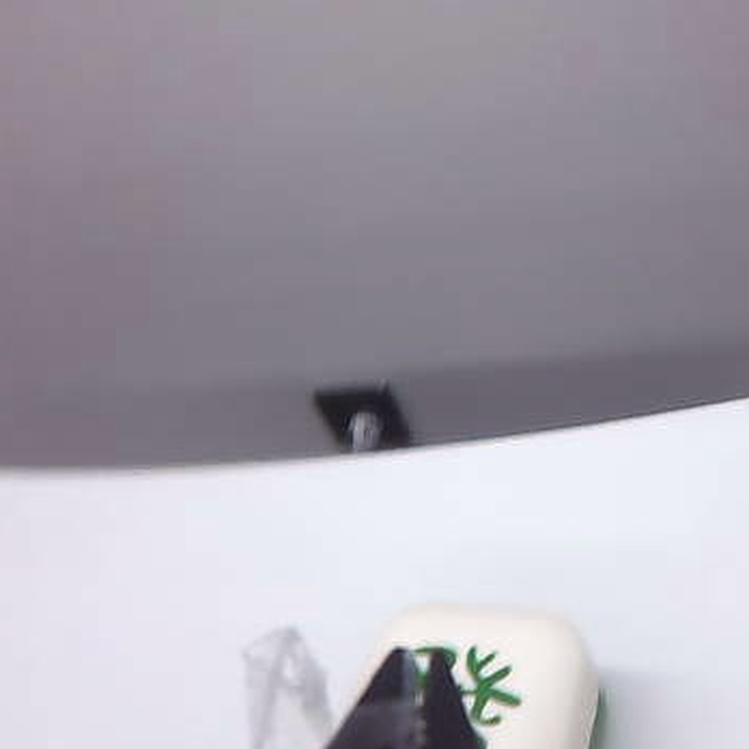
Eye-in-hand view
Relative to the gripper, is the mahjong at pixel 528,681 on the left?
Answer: Nope.
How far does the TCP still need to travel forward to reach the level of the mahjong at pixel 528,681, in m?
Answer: 0.157
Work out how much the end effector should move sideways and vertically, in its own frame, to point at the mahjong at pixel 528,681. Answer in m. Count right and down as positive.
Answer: [0.013, 0.212]
